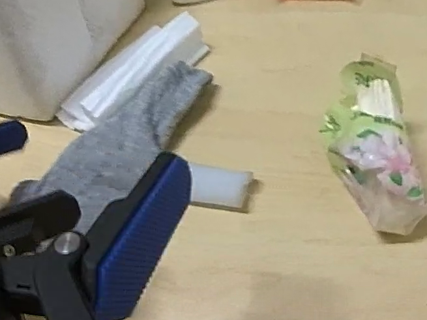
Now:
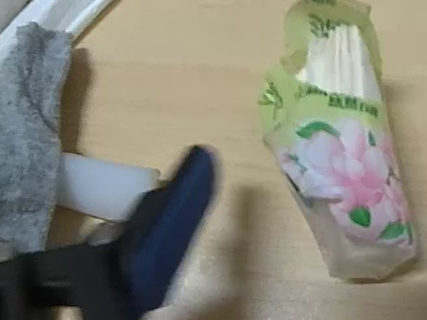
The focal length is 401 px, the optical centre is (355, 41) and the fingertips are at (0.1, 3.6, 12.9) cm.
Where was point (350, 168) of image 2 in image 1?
[389, 152]
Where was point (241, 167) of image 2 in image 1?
[307, 174]
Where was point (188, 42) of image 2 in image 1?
[258, 94]
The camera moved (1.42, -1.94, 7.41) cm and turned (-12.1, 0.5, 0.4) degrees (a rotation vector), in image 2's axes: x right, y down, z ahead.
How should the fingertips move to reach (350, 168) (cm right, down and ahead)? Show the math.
Same point in image 1: (389, 152)
Lens distortion: small
With the camera's turn undone = (389, 152) rotated by (12.1, -0.5, -0.4) degrees = (385, 64)
Shift in y = 64 - 168 = -104 px
Pixels from centre = 64 - 41 = 23 px
Depth = (focal length * move down - pixels from centre * move ahead) / shift = (401 * (-1.94) - 23 * 7.41) / (-104) = (-777.94 - 170.43) / (-104) = -948.37 / (-104) = 9.1 cm
Right of the camera = (x - centre x) * depth / focal length = (350 - 355) * 9.1 / 401 = -0.1 cm
Down from the camera = (y - centre y) * depth / focal length = (168 - 41) * 9.1 / 401 = 2.9 cm
Offset = (right, down, depth) - fingertips = (-0.1, 2.9, 9.1) - (0.1, 3.6, 12.9) = (-0.2, -0.7, -3.8) cm
Between the fingers? maybe
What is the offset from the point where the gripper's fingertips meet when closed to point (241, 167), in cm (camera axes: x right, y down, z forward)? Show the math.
Same point in image 1: (307, 174)
Lens distortion: noticeable, but triangulation still works here
With the camera's turn undone = (307, 174) rotated by (12.1, -0.5, -0.4) degrees = (306, 85)
Shift in y = 85 - 167 = -82 px
Pixels from centre = 85 - 41 = 44 px
Depth = (focal length * move down - pixels from centre * move ahead) / shift = (401 * (-1.94) - 44 * 7.41) / (-82) = (-777.94 - 326.04) / (-82) = -1103.98 / (-82) = 13.5 cm
Right of the camera ≈ -4.1 cm
Down from the camera ≈ 4.5 cm
Offset = (right, down, depth) - fingertips = (-4.1, 4.5, 13.5) - (0.1, 3.6, 12.9) = (-4.2, 0.9, 0.6) cm
Between the fingers? maybe
